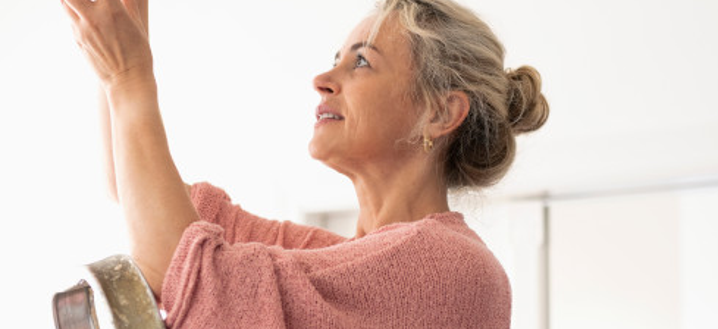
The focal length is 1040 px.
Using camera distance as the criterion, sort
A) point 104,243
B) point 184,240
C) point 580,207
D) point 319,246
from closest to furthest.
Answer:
point 184,240 → point 319,246 → point 580,207 → point 104,243

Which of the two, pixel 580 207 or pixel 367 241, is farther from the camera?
pixel 580 207

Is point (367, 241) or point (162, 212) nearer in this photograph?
point (162, 212)

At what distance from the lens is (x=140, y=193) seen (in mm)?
811

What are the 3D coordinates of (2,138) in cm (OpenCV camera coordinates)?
(-114, -8, 333)

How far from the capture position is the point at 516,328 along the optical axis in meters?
2.45

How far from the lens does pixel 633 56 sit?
232 cm

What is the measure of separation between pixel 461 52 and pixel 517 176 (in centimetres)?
119

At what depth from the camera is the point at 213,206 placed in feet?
4.31

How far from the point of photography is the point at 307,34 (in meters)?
2.80

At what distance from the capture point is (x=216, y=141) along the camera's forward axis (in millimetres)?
2887

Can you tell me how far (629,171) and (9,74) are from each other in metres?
2.06

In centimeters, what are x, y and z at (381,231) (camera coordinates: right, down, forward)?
(2, 7, 105)

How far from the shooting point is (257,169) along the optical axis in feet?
9.17

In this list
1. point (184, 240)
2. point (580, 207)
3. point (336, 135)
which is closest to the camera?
point (184, 240)

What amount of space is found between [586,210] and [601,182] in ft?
0.31

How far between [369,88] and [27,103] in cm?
235

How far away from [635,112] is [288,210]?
0.94m

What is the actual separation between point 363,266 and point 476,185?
44 centimetres

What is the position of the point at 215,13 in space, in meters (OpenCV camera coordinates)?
(-0.42, -0.44, 3.00)

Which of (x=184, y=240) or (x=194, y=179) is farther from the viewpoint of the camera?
(x=194, y=179)

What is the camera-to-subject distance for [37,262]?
3.16 m

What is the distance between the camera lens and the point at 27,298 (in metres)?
3.16
